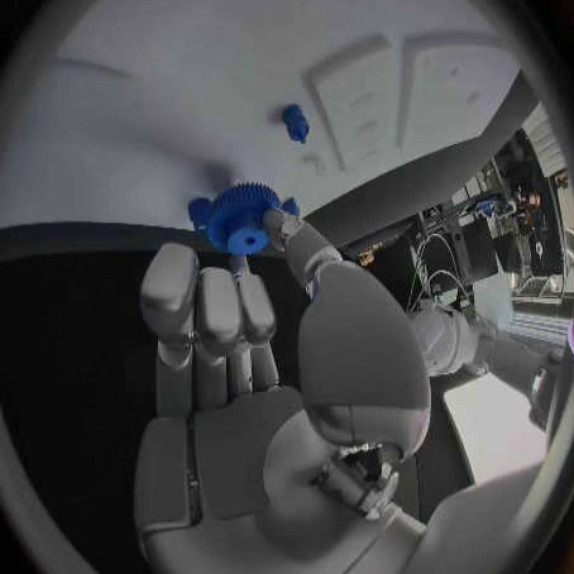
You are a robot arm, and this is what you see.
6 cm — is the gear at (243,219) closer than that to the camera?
No.
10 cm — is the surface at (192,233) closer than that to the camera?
No.
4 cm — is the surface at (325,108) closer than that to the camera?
No.
